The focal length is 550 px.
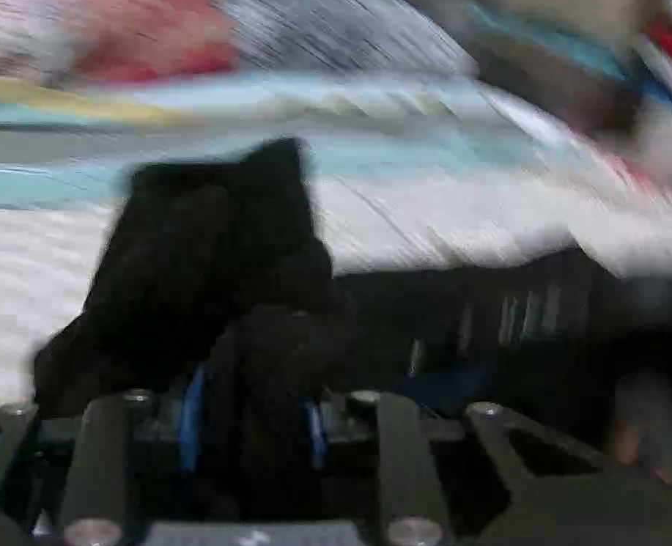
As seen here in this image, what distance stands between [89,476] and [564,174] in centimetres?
67.3

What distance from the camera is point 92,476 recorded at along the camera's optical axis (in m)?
0.068

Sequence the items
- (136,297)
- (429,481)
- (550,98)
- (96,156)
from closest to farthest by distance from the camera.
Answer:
(429,481) < (136,297) < (96,156) < (550,98)

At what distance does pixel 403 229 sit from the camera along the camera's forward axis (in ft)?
1.509

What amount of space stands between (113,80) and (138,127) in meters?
0.119

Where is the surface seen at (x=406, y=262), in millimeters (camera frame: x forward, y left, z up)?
(417, -54, 8)

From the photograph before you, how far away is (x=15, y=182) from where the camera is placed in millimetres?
440

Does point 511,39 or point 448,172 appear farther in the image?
point 511,39

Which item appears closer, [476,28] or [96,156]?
[96,156]

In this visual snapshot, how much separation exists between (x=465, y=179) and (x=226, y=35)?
15.96 inches

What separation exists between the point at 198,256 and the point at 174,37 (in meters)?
0.637

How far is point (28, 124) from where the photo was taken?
1.745 feet

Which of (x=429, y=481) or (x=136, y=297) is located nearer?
(x=429, y=481)

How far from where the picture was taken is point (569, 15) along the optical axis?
86.5 centimetres

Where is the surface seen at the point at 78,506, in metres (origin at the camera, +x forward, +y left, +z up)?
(0.061, 0.032, -0.031)

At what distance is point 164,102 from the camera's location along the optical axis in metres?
0.628

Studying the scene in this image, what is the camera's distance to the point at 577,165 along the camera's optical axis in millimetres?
669

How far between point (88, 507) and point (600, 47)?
1033 millimetres

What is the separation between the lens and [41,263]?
14.08 inches

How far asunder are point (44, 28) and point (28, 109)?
4.58 inches

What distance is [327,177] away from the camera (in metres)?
0.537

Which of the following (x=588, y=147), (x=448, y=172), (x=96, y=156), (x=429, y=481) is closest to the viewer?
(x=429, y=481)

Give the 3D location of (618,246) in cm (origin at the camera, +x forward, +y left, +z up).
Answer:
(51.2, -29.7, 2.3)
